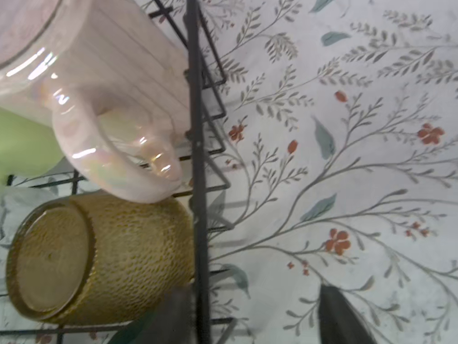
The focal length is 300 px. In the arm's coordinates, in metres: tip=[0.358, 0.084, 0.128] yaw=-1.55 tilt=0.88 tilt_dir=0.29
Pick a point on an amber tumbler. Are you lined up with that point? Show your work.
Amber tumbler: pixel (105, 256)
Where the gripper would land if lowered vertically: (312, 282)
Error right in the image ≈ -0.081 m
Error up in the image ≈ 0.014 m
Image right, in the arm's axes = (cos(yaw), sin(yaw)) = (cos(-1.55), sin(-1.55)) = (0.021, -1.000)
Image up, in the arm's axes = (-sin(yaw), cos(yaw)) = (1.000, 0.021)
Move = error right · image right + error up · image up = -0.081 · (0.021, -1.000) + 0.014 · (1.000, 0.021) = (0.012, 0.081) m
Target = tip + move = (0.358, 0.084) + (0.012, 0.081) = (0.370, 0.165) m
Length of the move = √(0.012² + 0.081²) = 0.082 m
Lined up (within 0.02 m)? 0.082 ≥ 0.02, so no
